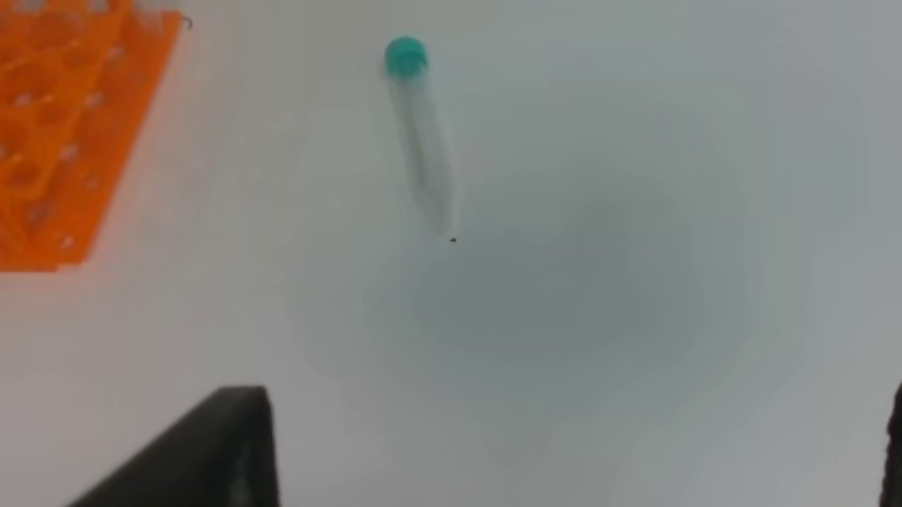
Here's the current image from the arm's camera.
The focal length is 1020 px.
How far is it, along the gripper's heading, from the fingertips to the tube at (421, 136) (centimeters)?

Roughly 37.4 centimeters.

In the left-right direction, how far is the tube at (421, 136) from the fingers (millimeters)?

62 millimeters left or so.

